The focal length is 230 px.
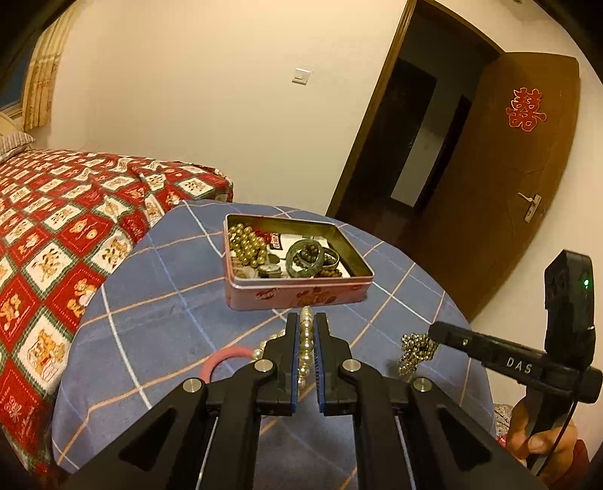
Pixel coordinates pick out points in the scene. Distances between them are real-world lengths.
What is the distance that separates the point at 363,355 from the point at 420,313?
0.522 feet

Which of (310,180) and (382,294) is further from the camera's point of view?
(310,180)

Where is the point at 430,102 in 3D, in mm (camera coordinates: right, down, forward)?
(1736, -2149, 2265)

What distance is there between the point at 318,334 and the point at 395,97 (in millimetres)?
3306

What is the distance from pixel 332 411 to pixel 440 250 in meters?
1.675

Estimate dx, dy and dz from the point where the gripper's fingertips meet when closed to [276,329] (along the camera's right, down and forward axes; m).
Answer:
(-0.031, 0.046, 0.128)

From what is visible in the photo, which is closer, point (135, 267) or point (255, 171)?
point (135, 267)

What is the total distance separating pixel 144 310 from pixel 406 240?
6.920ft

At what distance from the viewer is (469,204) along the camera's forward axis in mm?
1190

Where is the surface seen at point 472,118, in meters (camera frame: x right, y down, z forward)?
(1.281, -1.075, 1.158)

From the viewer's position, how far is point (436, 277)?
1413mm

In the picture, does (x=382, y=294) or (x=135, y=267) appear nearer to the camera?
(x=135, y=267)

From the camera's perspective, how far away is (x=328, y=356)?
0.087 metres

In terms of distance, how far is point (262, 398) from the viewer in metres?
0.066

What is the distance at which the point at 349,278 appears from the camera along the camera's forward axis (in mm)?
297

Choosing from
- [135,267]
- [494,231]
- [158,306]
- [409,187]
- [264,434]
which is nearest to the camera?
[264,434]

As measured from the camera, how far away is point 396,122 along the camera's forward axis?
251.0 cm

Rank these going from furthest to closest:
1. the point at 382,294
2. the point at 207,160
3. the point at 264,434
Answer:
the point at 207,160
the point at 382,294
the point at 264,434

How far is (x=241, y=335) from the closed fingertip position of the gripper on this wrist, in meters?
0.135

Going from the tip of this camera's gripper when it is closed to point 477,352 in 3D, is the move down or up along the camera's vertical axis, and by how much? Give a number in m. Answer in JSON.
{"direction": "down", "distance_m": 0.034}

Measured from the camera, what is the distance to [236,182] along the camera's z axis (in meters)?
1.475

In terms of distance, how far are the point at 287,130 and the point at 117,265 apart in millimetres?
1312

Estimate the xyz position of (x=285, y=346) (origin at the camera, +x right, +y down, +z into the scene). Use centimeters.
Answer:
(-0.8, 3.6, 9.3)

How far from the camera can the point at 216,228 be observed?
0.369 meters

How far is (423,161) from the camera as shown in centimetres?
279.2

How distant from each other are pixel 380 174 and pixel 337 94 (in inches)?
79.77

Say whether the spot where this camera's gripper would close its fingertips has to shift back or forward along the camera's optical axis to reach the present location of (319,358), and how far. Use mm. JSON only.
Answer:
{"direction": "back", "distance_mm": 42}
